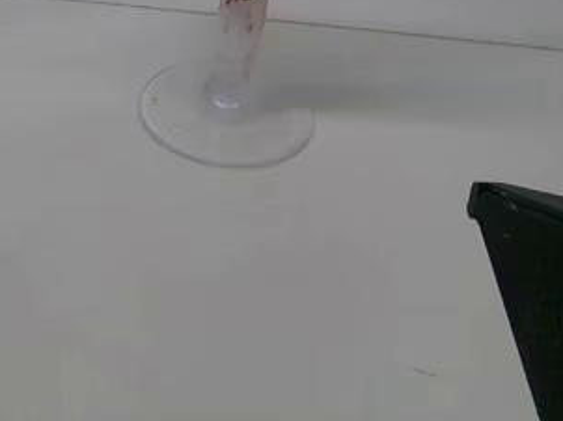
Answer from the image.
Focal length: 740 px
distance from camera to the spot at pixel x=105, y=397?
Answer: about 18.5 centimeters
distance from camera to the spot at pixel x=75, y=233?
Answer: about 22.4 centimeters
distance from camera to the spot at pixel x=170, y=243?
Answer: about 23.0 centimeters
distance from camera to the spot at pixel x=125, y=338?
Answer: about 20.0 centimeters
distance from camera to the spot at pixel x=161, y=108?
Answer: about 27.8 centimeters
